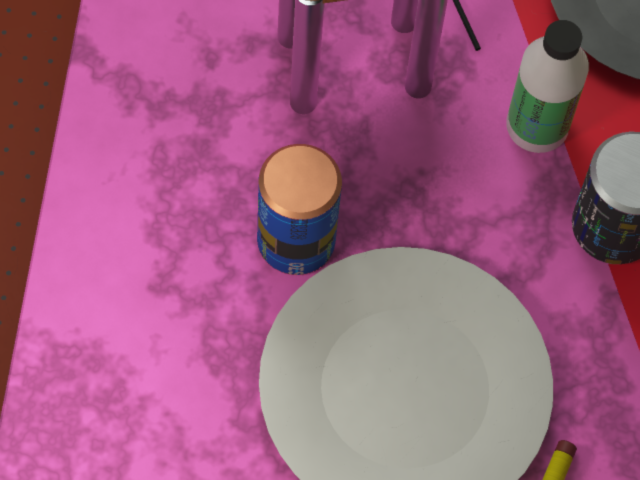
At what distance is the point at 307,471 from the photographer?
1.67 m

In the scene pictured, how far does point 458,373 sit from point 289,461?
0.528 feet

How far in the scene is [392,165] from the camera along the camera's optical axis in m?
1.80

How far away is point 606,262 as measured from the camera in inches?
69.50

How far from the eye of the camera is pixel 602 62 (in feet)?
5.99

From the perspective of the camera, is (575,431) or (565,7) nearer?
(575,431)

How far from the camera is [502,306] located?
1738 millimetres

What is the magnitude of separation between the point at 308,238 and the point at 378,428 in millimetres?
165

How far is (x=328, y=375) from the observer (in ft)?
5.64

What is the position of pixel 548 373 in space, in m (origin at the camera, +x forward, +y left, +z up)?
(1.713, -0.186, -0.109)

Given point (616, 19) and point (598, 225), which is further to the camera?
point (616, 19)

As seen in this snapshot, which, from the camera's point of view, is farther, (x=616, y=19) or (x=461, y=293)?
(x=616, y=19)

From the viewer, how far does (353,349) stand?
1728 millimetres

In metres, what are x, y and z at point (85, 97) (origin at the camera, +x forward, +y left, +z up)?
(1.817, 0.203, 0.123)

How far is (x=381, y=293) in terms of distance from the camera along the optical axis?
174.4 cm

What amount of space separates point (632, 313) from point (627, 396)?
7.4cm

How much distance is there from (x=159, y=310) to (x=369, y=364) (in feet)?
0.59
